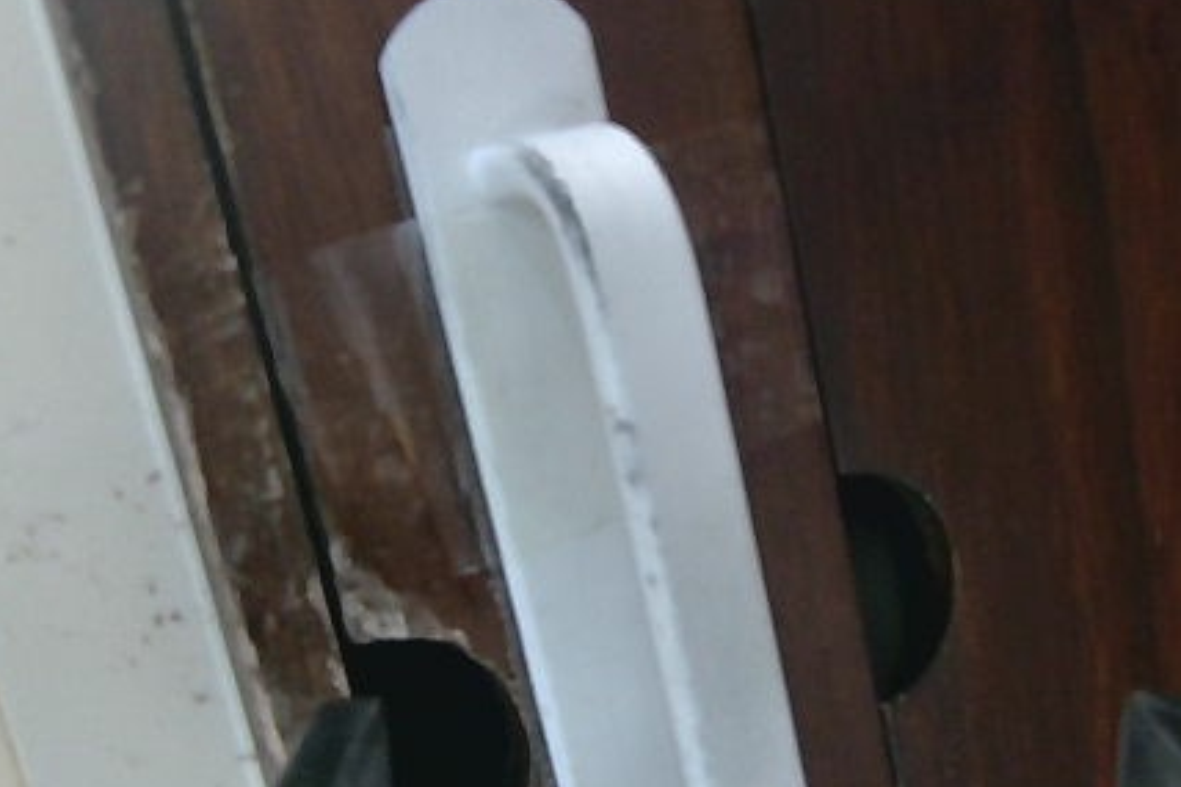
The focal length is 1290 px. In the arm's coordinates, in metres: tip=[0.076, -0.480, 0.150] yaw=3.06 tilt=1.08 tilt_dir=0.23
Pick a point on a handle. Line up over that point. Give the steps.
Handle: pixel (553, 225)
Going straight down, the gripper lands at: (749, 711)
Offset right in the picture ≈ -0.026 m
Offset up in the picture ≈ 0.057 m
Picture right, in the arm's axes = (cos(yaw), sin(yaw)) = (cos(3.06), sin(3.06)) = (-0.997, 0.082)
Picture up, in the arm's axes = (-sin(yaw), cos(yaw)) = (-0.082, -0.997)
Move = offset right · picture right + offset up · picture up = -0.026 · (-0.997, 0.082) + 0.057 · (-0.082, -0.997) = (0.021, -0.059) m
New position = tip + move = (0.076, -0.480) + (0.021, -0.059) = (0.097, -0.539) m
Distance to move = √(0.021² + (-0.059)²) = 0.063 m
Lined up before the move (within 0.02 m)? 0.063 ≥ 0.02, so no
